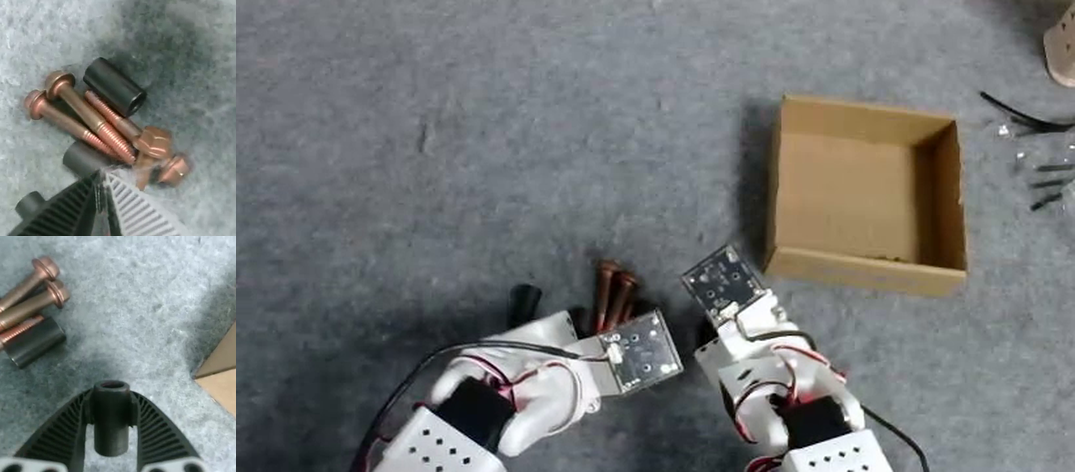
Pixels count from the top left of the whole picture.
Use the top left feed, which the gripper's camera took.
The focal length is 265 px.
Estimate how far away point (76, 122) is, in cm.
15.5
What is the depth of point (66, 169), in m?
0.165
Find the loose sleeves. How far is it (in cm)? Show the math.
Location: (114, 86)
Opposite edges: (88, 65), (139, 108)
Span in the image = √((139 - 88)² + (108 - 65)²) = 67 px
True span ≈ 3.6 cm
Distance from the camera = focal length × true span / span in the image = 265 × 3.6 / 67 = 14.2 cm
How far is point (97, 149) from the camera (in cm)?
15.2
